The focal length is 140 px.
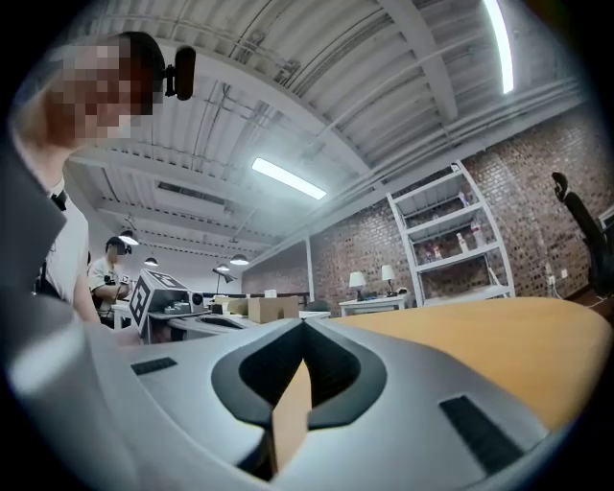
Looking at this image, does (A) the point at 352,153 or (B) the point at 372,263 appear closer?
(A) the point at 352,153

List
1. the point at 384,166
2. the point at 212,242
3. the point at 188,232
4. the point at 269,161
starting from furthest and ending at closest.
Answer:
the point at 212,242 → the point at 188,232 → the point at 384,166 → the point at 269,161

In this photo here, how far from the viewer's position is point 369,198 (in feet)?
8.05

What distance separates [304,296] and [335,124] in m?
3.13

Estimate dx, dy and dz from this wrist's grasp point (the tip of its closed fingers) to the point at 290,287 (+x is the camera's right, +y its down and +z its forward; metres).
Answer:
(-0.367, 1.095, 3.645)

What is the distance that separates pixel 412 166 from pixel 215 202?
358.6 centimetres

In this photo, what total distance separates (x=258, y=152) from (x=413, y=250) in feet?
8.80

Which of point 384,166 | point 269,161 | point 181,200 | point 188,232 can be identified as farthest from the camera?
point 188,232

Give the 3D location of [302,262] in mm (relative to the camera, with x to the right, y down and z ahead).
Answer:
(-40, 449, 3558)

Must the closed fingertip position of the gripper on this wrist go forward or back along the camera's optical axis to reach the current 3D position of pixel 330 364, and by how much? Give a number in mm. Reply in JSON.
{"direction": "back", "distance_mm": 28}

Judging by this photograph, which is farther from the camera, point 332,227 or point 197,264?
point 197,264

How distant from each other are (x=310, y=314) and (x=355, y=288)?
1.65 meters

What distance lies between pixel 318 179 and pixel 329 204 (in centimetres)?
52.6

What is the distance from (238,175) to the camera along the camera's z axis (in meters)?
2.27

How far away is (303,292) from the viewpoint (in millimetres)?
3192

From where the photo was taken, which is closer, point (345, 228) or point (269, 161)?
point (269, 161)

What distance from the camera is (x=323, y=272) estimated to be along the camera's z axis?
3.01 metres

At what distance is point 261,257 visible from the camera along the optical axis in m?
5.00

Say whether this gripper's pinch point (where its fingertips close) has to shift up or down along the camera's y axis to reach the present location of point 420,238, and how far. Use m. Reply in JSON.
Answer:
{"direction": "up", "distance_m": 0.133}

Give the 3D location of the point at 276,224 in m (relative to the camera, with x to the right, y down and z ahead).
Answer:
(-0.778, -0.548, 4.028)

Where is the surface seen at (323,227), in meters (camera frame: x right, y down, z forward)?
(0.442, -0.373, 3.236)

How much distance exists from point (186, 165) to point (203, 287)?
163.13 inches

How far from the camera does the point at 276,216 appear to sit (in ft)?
11.93

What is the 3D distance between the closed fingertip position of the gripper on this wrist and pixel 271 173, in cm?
185.6

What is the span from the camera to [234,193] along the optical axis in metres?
2.41

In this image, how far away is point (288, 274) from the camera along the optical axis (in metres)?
3.92

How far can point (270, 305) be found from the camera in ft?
2.29
